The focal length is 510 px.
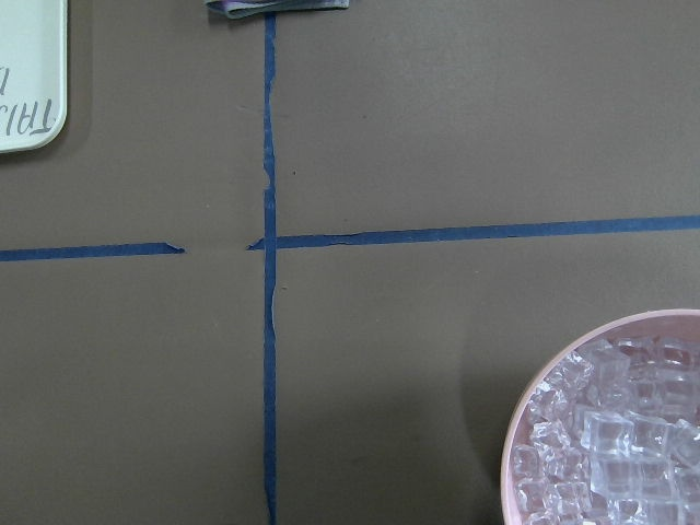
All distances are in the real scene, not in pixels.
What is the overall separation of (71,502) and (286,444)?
188 mm

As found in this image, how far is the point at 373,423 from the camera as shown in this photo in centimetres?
39.1

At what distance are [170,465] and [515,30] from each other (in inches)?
17.70

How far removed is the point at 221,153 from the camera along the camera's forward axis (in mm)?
431

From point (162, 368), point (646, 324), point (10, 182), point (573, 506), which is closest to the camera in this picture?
point (646, 324)

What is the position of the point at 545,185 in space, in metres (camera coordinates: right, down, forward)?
(0.151, -0.059, 0.394)

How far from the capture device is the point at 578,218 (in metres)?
0.388

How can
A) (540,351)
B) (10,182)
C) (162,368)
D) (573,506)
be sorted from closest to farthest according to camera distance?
(573,506) < (540,351) < (162,368) < (10,182)

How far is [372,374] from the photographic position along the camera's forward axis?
395 mm

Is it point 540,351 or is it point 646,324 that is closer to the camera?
point 646,324

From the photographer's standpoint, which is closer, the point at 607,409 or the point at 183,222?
the point at 607,409

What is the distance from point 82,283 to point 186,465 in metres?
0.177

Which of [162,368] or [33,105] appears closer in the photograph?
[162,368]

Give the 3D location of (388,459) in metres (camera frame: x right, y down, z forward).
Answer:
(0.029, 0.152, 0.386)

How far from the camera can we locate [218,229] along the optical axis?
0.424m

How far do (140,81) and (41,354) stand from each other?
253 millimetres

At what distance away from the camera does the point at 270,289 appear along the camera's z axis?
0.413 m

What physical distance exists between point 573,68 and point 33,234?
0.477 meters

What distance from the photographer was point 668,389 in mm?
320

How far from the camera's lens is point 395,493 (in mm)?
383

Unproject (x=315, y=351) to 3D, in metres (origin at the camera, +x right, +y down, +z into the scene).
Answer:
(-0.028, 0.072, 0.402)

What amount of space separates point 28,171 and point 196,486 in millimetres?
313

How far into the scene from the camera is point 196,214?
0.428m
